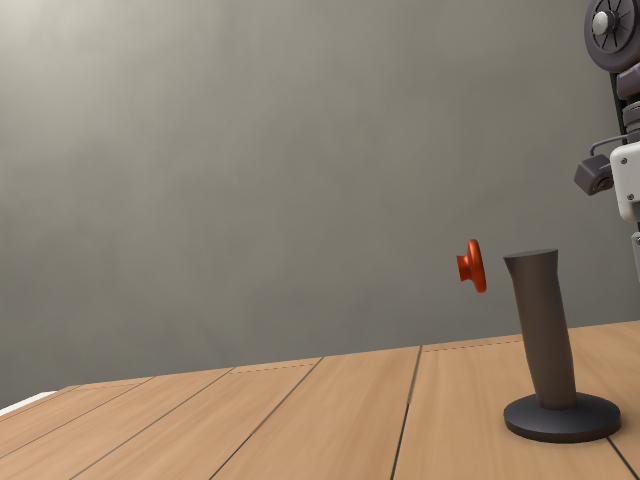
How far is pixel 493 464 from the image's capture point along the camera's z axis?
35.7 centimetres

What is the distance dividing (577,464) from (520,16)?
54.72 inches

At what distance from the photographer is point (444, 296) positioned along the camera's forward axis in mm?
1482

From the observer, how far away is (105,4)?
5.751 ft

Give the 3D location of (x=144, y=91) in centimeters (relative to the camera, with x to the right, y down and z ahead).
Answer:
(-62.6, -52.9, 172.5)

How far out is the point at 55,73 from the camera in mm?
1819

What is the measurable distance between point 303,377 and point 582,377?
35.6 cm

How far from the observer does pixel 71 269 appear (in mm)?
1833

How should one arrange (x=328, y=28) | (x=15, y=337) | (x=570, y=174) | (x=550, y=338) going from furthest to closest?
(x=15, y=337) → (x=328, y=28) → (x=570, y=174) → (x=550, y=338)

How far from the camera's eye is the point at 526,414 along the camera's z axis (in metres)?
0.401

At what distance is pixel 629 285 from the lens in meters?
1.352

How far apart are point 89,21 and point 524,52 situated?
1506mm

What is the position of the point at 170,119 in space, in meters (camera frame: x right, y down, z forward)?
(-0.526, -0.424, 1.702)

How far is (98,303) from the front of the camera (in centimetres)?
180.7

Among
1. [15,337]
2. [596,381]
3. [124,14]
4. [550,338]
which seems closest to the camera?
[550,338]

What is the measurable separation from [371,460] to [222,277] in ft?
4.364

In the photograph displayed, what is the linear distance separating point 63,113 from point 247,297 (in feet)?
3.264

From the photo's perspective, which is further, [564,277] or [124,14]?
[124,14]

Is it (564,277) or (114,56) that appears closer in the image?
(564,277)

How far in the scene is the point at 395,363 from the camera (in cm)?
67.9

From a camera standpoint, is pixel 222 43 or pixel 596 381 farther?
pixel 222 43

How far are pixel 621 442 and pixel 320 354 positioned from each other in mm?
1275

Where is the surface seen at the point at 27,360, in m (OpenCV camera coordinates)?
(-1.150, 0.474, 1.902)
